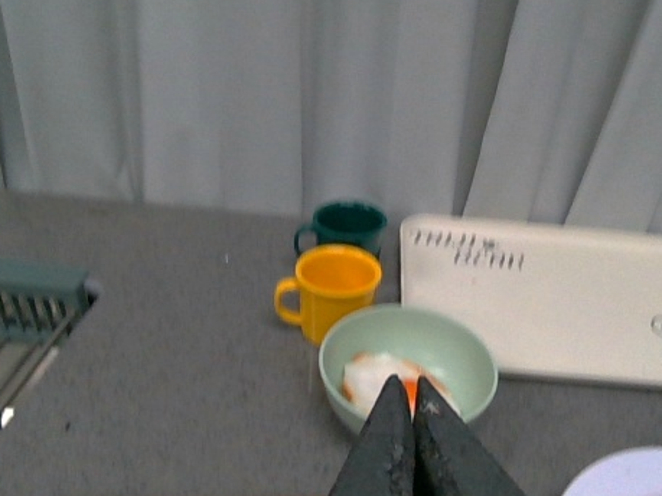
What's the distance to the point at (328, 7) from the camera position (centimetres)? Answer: About 62.5 cm
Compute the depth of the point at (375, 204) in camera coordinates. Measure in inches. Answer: About 28.9 in
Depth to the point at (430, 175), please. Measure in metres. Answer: About 0.700 m
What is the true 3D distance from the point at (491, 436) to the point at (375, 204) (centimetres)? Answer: About 36.0 cm
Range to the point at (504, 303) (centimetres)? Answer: About 59.9 cm
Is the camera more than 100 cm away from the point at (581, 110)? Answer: No
